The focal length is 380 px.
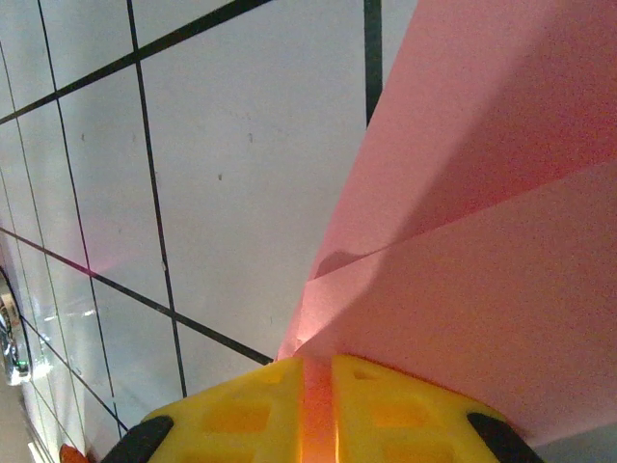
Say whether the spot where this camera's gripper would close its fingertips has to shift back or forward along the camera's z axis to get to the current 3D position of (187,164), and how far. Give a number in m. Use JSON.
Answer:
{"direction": "forward", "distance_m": 0.034}

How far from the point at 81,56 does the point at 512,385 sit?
20.3 cm

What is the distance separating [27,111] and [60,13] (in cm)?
10.1

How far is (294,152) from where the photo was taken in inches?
3.66

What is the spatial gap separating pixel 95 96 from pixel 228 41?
3.90 inches

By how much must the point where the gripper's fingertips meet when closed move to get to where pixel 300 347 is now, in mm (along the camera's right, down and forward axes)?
(-4, -6, 5)

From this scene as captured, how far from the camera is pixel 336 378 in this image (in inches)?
3.04

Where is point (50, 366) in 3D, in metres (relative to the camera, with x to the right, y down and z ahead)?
(-0.253, 0.128, 0.370)

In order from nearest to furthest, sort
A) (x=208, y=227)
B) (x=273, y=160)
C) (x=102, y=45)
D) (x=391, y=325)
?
(x=391, y=325), (x=273, y=160), (x=208, y=227), (x=102, y=45)

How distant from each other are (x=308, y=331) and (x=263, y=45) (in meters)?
0.071

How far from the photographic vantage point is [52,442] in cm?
45.9

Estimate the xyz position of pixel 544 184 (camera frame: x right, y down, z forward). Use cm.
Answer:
(3.5, -0.7, 5.5)

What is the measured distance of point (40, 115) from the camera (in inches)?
9.00

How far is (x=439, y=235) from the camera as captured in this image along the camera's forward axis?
67mm

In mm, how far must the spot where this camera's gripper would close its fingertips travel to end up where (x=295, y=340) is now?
13

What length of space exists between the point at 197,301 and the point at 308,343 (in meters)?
0.062

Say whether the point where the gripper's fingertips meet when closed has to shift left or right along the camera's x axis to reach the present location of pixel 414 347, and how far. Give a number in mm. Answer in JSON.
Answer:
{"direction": "right", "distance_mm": 19}

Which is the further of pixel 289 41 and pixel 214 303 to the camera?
pixel 214 303

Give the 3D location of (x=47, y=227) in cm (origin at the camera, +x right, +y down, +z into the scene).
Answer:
(-18.7, -0.6, 27.1)

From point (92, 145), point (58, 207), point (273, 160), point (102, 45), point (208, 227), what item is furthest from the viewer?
point (58, 207)

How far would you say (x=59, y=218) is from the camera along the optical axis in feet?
0.805

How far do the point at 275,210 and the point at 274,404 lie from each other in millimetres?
51

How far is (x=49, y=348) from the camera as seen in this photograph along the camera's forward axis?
0.356 metres

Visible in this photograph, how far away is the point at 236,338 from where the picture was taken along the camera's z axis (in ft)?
0.420

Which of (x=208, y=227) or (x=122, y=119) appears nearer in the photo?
(x=208, y=227)

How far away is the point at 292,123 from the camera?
9.2 cm

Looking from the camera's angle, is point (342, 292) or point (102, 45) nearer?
point (342, 292)
